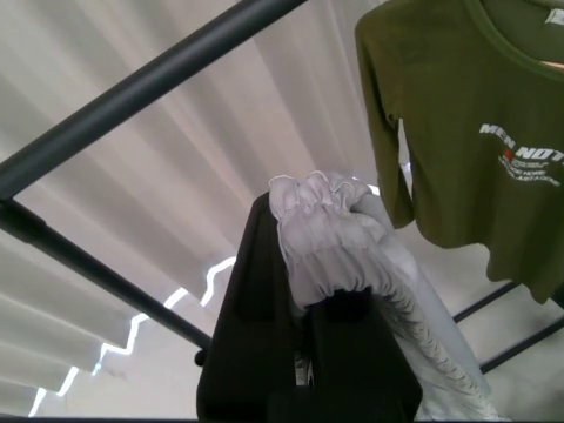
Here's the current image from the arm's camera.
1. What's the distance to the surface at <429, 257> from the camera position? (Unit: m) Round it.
About 1.31 m
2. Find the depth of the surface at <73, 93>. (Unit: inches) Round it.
About 35 in
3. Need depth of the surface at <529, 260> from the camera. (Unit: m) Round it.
About 0.72 m
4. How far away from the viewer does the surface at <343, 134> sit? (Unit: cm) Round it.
About 137 cm
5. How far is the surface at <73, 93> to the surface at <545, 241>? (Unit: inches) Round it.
About 41 in
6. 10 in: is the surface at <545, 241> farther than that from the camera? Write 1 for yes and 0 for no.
1
